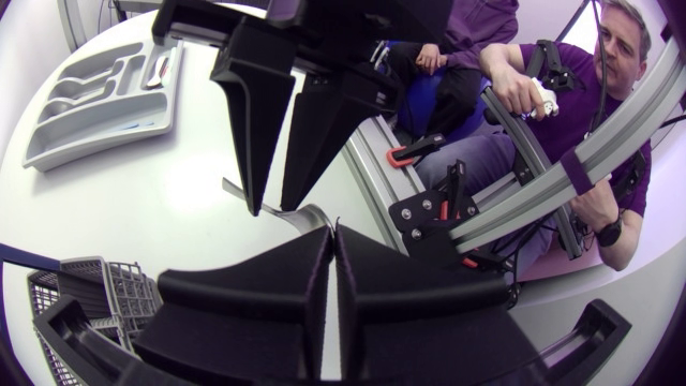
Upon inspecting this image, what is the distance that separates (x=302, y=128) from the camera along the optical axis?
14.1cm

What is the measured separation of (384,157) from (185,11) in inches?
12.25

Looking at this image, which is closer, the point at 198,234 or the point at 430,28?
the point at 430,28

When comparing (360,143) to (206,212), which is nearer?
(206,212)

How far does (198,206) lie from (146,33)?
1.804ft

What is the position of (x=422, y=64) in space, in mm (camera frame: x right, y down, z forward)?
(422, -515, 1003)

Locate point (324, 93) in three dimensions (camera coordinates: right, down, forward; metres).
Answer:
(-0.005, -0.045, 0.130)

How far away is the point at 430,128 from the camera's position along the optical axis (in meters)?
1.237

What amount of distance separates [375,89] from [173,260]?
28.8 centimetres

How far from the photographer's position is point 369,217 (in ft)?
1.109

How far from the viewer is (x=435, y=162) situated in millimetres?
644

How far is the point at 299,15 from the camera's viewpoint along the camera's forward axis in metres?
0.088

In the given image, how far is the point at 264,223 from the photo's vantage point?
0.294m

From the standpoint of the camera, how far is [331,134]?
0.412 ft

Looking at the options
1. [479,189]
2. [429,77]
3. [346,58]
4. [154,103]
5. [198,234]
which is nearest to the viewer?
[346,58]

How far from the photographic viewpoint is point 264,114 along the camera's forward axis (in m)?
0.100

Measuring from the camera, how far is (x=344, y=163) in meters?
0.372

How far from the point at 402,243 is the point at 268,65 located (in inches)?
10.29

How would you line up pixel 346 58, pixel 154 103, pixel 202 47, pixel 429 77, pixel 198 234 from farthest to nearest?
pixel 429 77, pixel 202 47, pixel 154 103, pixel 198 234, pixel 346 58

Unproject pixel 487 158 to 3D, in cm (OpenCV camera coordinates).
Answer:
(47.3, -5.1, 63.7)

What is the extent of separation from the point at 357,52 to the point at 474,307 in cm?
11.9

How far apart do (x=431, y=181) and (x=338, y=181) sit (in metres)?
0.395
